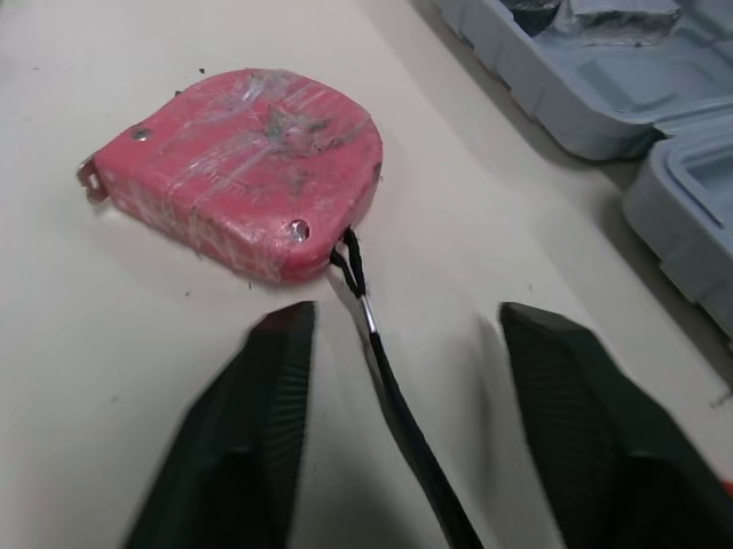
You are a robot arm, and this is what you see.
the spot at <353, 149> vs the spot at <440, 28> farther	The spot at <440, 28>
farther from viewpoint the spot at <116, 402> vs the spot at <552, 304>	The spot at <552, 304>
depth reading for the spot at <157, 191>	3.8 in
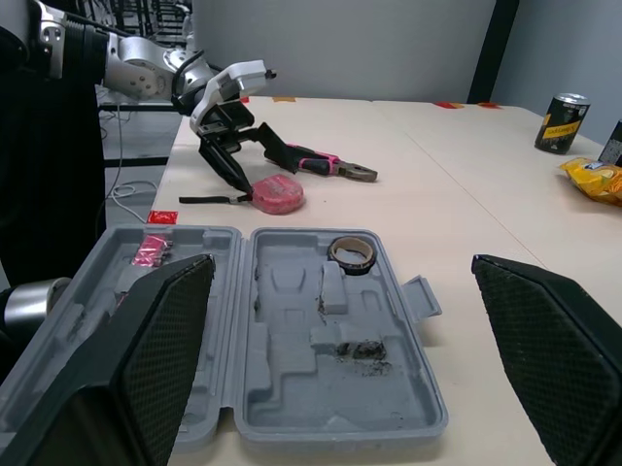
the spot at <128, 61> vs the spot at <385, 173> farther	The spot at <385, 173>
farther from viewpoint the spot at <541, 323> vs the spot at <417, 289>	The spot at <417, 289>
depth reading for the spot at <267, 268>	12.9 in
